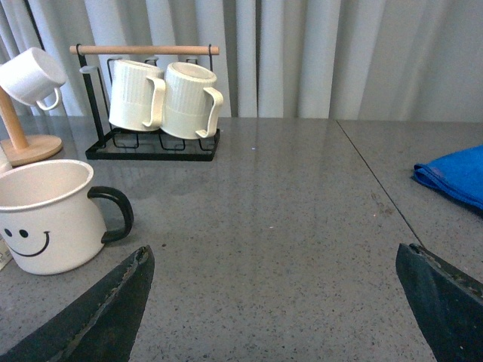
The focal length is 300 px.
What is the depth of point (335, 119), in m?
0.753
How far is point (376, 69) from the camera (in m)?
0.701
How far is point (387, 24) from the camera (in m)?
0.652
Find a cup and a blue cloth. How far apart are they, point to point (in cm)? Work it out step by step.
Cup: pixel (49, 215), depth ~ 26.4 cm
Blue cloth: pixel (453, 175), depth ~ 43.6 cm
Offset in the image plane ~ 48.1 cm
Depth offset = 43.6 - 26.4 = 17.2 cm
Straight-line distance = sqrt(offset in the image plane**2 + depth offset**2) = sqrt(48.1**2 + 17.2**2) = 51.1 cm
